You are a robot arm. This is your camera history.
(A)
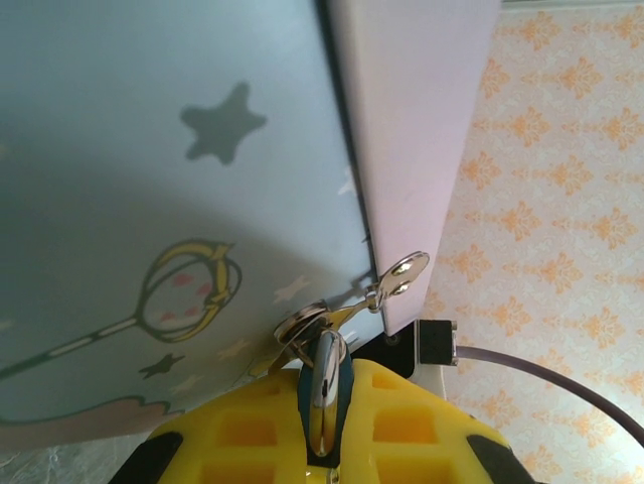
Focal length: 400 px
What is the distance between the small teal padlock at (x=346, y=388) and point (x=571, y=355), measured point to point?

approx. 62.6 cm

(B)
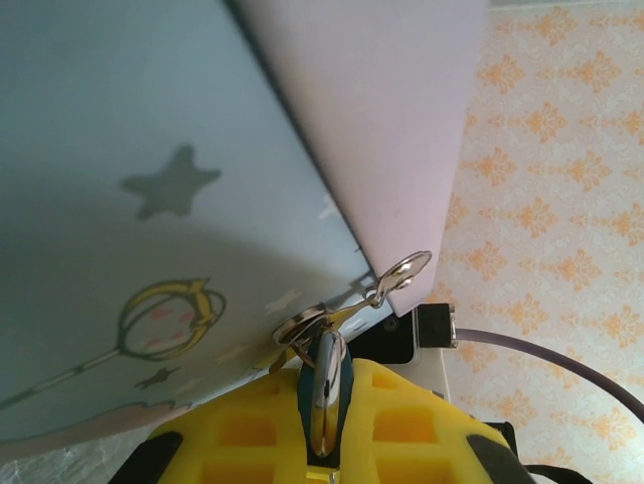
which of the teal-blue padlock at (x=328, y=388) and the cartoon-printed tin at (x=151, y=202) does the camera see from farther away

the teal-blue padlock

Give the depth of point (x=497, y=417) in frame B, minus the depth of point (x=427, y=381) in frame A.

38.9 cm

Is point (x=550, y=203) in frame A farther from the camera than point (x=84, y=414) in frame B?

yes

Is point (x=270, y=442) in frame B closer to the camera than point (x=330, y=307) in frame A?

yes

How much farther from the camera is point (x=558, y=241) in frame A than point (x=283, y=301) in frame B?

50.2 cm

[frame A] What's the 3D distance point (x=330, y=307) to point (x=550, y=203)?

approx. 60.2 cm

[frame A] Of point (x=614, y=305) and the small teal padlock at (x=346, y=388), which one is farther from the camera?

point (x=614, y=305)

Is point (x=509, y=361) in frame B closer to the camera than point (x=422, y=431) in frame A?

no

